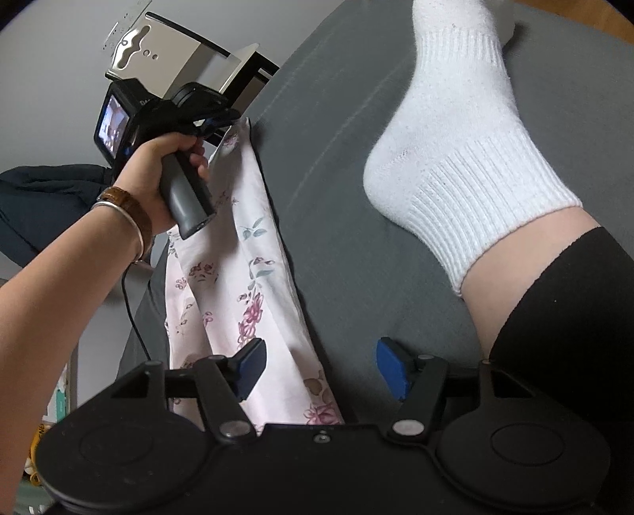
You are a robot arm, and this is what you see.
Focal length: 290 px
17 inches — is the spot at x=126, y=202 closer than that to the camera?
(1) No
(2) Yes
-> (2) Yes
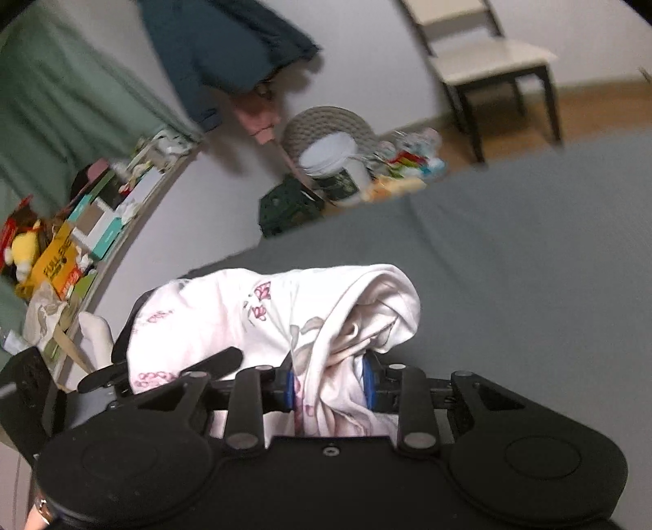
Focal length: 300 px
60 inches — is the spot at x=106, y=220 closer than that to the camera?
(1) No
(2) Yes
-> (2) Yes
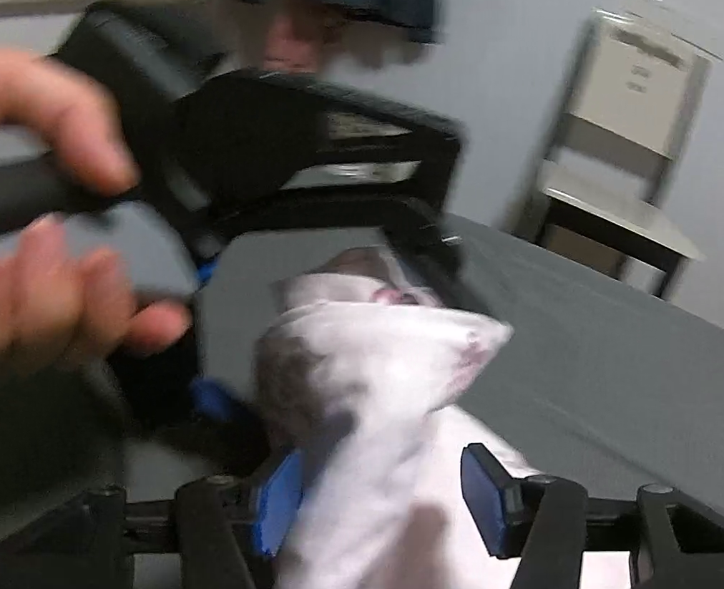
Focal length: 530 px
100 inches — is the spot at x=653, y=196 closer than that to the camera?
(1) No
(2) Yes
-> (2) Yes
